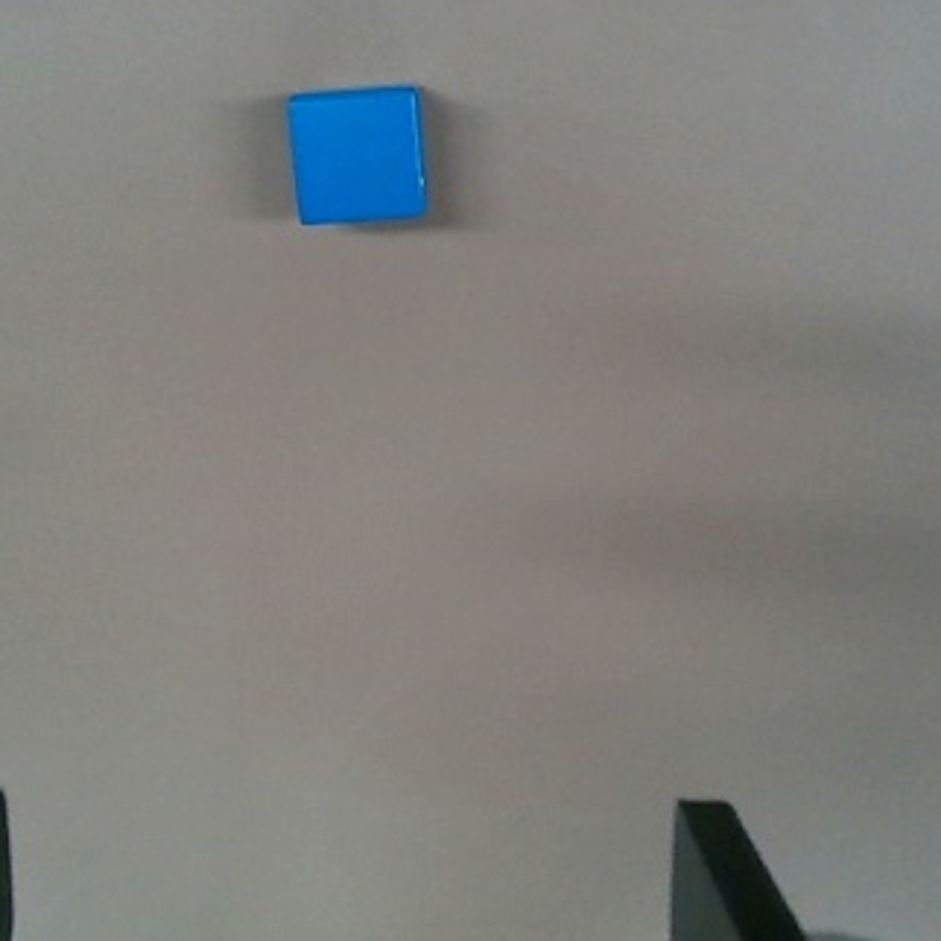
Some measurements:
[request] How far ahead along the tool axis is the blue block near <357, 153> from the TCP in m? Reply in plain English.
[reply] 0.286 m or so.
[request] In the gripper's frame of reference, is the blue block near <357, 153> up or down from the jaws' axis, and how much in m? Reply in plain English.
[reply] Estimate: 0.127 m up.
